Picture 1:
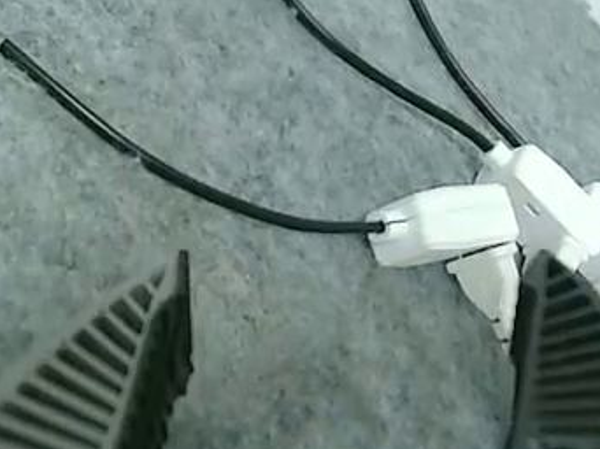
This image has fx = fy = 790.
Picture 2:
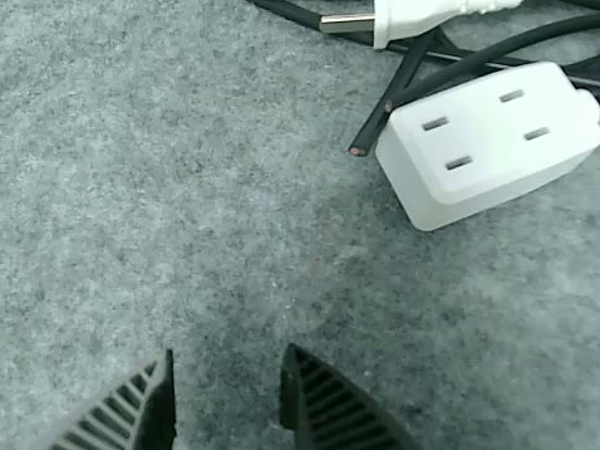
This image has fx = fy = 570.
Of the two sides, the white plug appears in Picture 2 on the right.
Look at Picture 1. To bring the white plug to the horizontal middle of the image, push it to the left.
